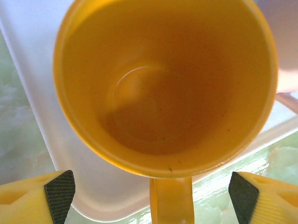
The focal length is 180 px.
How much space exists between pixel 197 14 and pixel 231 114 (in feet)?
0.159

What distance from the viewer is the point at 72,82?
0.072 metres

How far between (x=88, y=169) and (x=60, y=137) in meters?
0.036

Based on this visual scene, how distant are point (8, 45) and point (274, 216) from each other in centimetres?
21.1

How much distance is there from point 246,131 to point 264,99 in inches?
0.55

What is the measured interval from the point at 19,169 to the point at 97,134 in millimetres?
124

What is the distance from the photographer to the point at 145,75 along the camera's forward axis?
0.492ft

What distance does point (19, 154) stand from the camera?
0.153 meters

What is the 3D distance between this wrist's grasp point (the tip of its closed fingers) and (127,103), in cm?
6.7

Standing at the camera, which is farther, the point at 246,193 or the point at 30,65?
the point at 30,65

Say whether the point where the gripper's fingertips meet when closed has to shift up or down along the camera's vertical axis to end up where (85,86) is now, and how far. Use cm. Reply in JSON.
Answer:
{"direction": "up", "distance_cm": 4.2}

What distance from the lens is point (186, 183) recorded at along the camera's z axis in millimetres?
75

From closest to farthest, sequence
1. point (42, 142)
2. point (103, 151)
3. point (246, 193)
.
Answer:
point (103, 151)
point (246, 193)
point (42, 142)

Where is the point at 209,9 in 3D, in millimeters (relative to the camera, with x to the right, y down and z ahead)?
(26, -44, 78)

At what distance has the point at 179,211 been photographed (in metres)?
0.073

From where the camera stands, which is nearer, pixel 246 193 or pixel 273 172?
pixel 246 193

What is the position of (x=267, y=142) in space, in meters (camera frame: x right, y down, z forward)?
(0.103, 0.027, 0.158)

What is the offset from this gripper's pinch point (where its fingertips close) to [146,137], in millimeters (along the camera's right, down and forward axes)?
(-3, -9, 51)

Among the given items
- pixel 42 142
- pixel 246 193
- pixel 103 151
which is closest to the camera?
pixel 103 151

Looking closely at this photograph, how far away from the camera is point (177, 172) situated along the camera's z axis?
63mm

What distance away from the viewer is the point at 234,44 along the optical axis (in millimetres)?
80

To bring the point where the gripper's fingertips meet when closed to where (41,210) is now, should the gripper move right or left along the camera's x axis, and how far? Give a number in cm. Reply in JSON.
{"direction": "left", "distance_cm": 4.3}

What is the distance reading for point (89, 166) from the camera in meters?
0.151

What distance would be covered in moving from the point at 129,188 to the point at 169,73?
99 mm

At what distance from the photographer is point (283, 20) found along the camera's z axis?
0.301ft

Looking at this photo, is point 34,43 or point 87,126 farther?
point 34,43

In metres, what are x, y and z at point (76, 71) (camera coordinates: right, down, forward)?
(-0.031, -0.017, 0.078)
